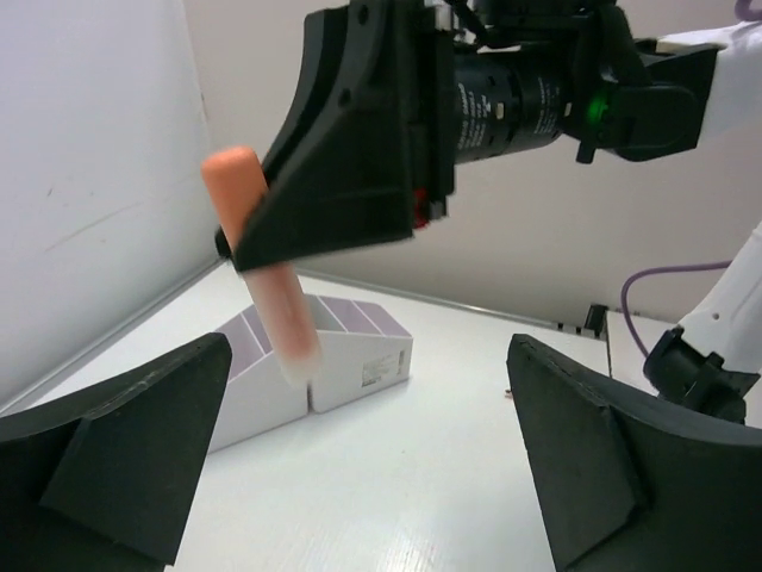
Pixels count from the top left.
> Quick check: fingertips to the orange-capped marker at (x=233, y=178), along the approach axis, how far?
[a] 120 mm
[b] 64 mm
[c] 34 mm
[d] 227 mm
b
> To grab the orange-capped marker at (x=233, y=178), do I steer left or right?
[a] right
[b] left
b
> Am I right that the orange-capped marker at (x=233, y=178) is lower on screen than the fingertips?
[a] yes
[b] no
b
